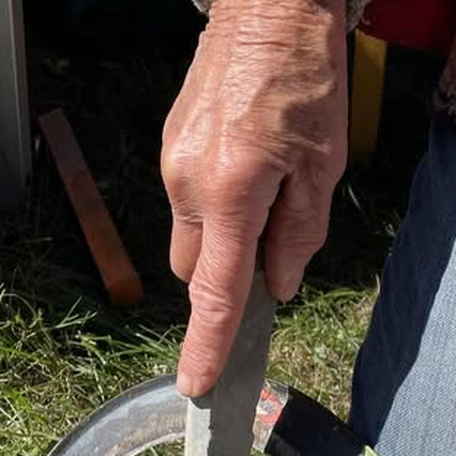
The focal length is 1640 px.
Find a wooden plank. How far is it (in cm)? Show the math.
Pixel: (91, 211)
Opposite edges: (48, 113), (132, 304)
Apparent size = √((132 − 48)² + (304 − 113)²) = 209 px
Real size ≈ 11.0 cm
Depth = focal length × real size / apparent size = 1640 × 11.0 / 209 = 86.3 cm
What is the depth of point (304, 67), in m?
0.61
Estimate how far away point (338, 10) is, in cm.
61.9
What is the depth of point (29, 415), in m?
0.81
